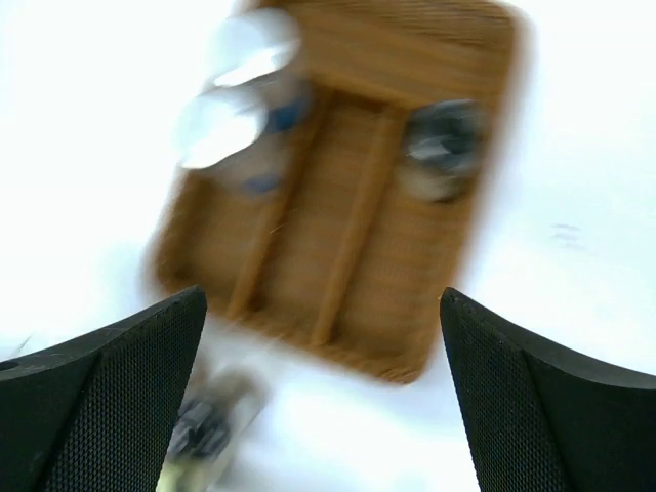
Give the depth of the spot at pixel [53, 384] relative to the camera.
About 71 mm
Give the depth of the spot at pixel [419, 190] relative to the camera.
About 425 mm
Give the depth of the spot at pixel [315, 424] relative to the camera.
About 429 mm
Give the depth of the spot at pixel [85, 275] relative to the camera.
About 464 mm
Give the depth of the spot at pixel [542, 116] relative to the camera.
About 438 mm
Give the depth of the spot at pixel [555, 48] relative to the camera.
About 444 mm
